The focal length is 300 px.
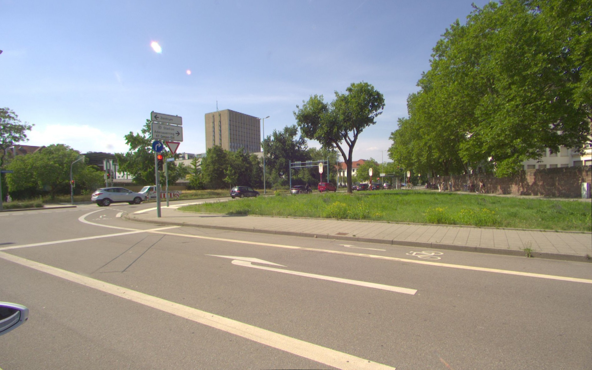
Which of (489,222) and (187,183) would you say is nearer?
(489,222)

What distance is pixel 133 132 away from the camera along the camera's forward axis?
55108 mm

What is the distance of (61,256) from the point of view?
7048 millimetres

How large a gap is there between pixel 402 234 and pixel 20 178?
51.8 metres

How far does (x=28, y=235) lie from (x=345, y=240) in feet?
36.4

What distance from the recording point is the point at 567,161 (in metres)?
60.6

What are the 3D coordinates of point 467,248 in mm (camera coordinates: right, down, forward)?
(4192, 1374, 7414)

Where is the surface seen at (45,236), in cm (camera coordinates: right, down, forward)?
(-844, 150, 1019)

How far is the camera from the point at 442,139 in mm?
35790

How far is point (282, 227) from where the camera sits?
36.9 ft

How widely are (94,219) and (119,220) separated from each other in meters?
2.11

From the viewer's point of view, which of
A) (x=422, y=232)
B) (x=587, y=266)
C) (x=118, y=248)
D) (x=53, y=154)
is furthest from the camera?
(x=53, y=154)

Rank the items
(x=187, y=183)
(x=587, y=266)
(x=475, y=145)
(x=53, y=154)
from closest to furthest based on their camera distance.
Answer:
(x=587, y=266), (x=475, y=145), (x=53, y=154), (x=187, y=183)

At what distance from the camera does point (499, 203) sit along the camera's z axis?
60.8ft

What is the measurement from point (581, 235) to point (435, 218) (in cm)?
373

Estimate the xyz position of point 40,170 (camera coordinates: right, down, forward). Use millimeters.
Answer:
(-34561, -2663, 40833)

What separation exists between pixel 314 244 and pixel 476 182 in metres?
36.7

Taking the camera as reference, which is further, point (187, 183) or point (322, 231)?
point (187, 183)

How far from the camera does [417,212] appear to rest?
13204mm

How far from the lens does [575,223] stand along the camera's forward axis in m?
10.0

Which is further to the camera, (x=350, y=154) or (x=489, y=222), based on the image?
(x=350, y=154)

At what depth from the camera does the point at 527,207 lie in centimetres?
1508

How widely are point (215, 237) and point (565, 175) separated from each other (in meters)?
28.3
